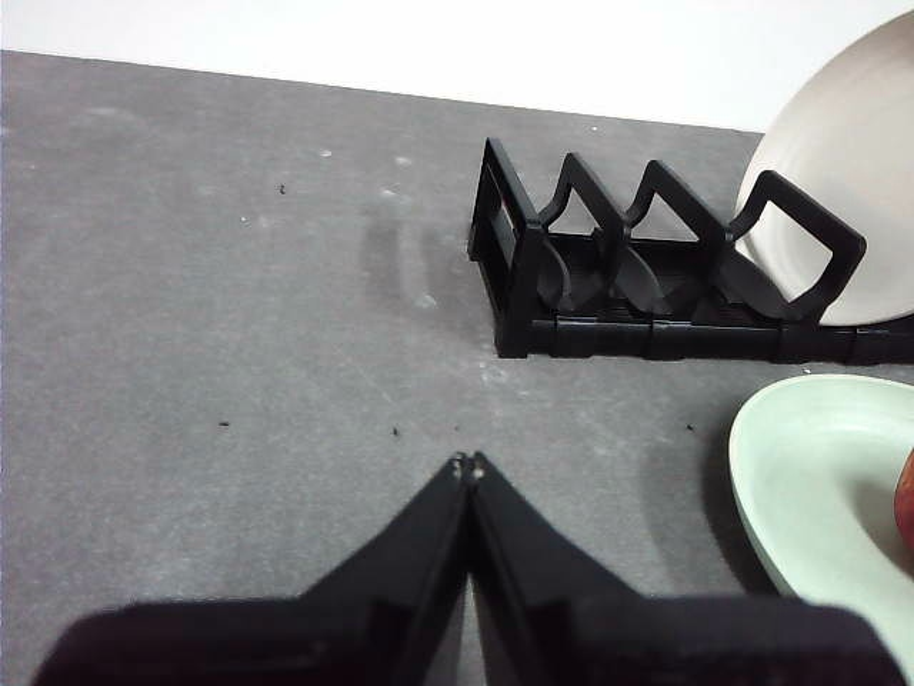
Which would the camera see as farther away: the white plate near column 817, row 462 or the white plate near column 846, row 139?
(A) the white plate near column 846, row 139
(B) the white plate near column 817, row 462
(A) the white plate near column 846, row 139
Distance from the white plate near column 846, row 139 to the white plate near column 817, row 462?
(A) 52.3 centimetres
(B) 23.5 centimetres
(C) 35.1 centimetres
(B) 23.5 centimetres
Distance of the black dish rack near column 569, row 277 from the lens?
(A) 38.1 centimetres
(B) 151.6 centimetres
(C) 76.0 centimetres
(A) 38.1 centimetres
